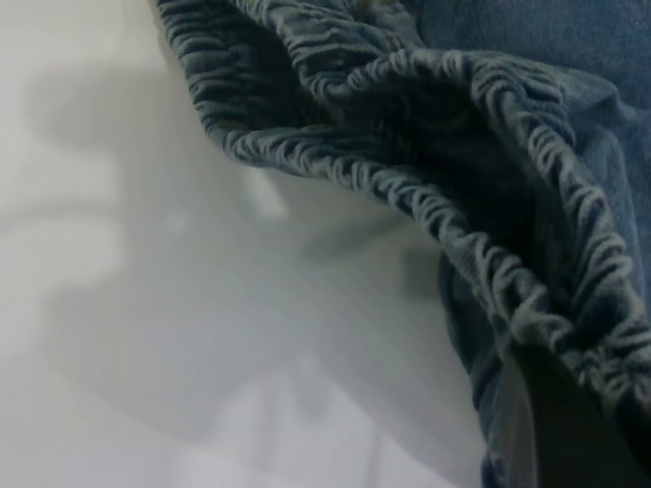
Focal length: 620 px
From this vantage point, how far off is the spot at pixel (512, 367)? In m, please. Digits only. 0.117
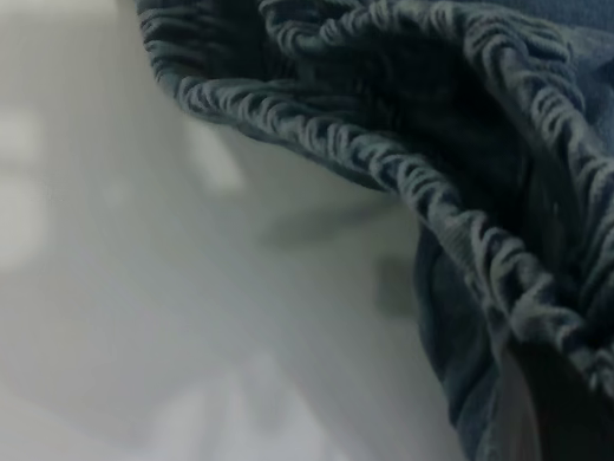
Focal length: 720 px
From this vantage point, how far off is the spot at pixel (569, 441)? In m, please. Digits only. 0.095
